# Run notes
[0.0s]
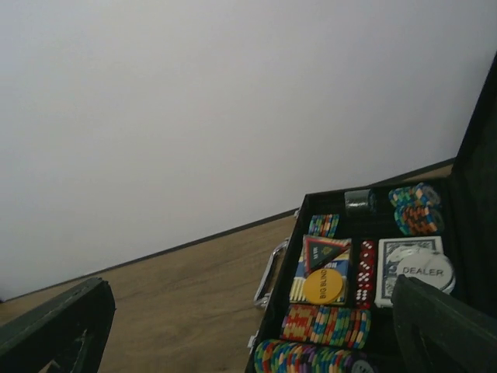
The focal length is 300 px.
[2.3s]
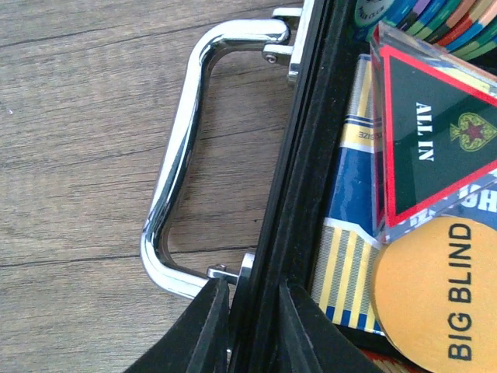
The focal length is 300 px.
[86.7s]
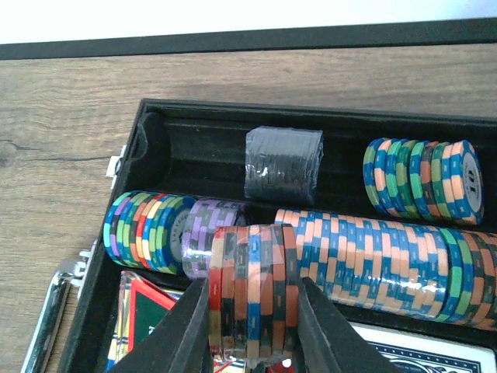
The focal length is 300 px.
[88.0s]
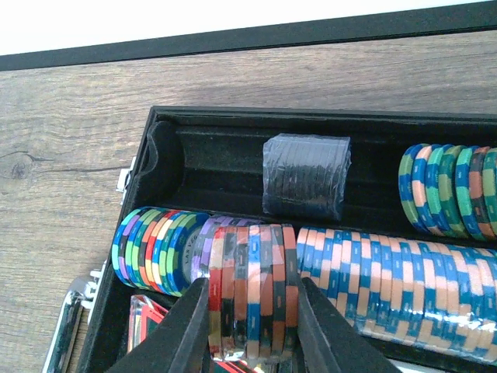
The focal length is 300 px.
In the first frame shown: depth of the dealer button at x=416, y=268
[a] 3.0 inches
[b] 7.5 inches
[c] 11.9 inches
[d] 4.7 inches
[c]

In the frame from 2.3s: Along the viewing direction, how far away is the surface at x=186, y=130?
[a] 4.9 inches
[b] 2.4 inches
[a]

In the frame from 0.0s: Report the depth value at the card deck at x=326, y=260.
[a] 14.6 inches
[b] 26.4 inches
[a]

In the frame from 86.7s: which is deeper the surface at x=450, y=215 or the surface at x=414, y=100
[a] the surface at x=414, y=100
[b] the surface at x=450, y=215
[a]

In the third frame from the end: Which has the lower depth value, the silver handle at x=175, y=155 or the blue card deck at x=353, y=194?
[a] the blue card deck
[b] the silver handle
[a]

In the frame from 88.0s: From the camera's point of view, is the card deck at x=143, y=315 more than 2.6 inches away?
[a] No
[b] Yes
[b]

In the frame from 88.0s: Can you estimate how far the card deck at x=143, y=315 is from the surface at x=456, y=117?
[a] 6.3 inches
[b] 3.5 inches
[a]

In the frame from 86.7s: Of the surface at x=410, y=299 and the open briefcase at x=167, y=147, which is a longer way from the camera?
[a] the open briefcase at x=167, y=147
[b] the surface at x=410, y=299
[a]

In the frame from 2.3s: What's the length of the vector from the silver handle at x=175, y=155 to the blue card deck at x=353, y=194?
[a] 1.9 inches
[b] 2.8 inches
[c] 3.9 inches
[b]

